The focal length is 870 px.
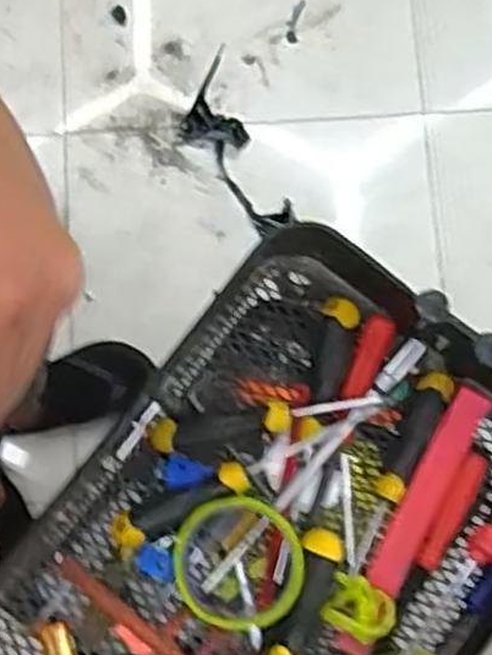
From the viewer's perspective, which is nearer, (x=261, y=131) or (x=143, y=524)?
(x=143, y=524)

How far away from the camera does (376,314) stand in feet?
2.255

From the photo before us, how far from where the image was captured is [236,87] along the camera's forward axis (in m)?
1.474

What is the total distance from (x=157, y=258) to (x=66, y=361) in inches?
8.71

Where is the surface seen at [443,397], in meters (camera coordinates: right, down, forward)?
(0.149, 0.053, 0.662)

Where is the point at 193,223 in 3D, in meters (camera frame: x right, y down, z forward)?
(-0.086, -0.172, 1.437)

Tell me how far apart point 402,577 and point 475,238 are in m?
0.888

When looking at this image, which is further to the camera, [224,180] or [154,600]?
[224,180]

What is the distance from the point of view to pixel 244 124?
57.45 inches

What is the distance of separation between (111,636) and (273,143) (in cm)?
98.2

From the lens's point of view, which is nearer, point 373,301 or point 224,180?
point 373,301

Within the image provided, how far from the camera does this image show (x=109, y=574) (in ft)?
2.145

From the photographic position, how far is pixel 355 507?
0.659 m

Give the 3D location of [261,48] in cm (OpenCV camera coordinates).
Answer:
(2.6, -47.4, 148.0)

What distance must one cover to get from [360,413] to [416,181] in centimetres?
86.1

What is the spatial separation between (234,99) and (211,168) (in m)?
0.126

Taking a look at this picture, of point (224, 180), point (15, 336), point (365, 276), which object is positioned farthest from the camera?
point (224, 180)

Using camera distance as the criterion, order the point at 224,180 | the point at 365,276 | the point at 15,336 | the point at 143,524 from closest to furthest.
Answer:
the point at 15,336
the point at 143,524
the point at 365,276
the point at 224,180

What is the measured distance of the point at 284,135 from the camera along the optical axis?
145.9cm

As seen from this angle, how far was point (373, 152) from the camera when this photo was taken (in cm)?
144.5

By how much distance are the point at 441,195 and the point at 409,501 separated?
2.871ft

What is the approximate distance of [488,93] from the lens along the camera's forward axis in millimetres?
1739

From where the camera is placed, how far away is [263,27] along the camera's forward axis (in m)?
1.492
